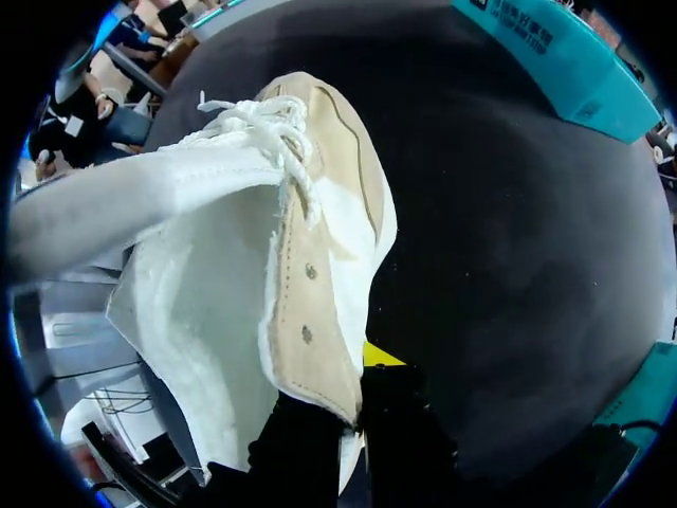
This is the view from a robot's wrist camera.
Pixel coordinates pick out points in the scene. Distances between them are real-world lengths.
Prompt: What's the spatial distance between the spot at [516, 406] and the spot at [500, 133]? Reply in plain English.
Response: 10.1 inches

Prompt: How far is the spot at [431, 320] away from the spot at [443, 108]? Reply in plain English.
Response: ~7.5 inches

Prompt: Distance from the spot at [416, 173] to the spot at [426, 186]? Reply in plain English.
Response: roughly 0.6 inches

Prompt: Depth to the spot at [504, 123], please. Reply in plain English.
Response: Maybe 6.0 inches.

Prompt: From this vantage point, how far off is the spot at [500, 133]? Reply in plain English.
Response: Maybe 6.0 inches.

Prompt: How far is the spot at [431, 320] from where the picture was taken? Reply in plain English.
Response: Somewhere near 5.9 inches.

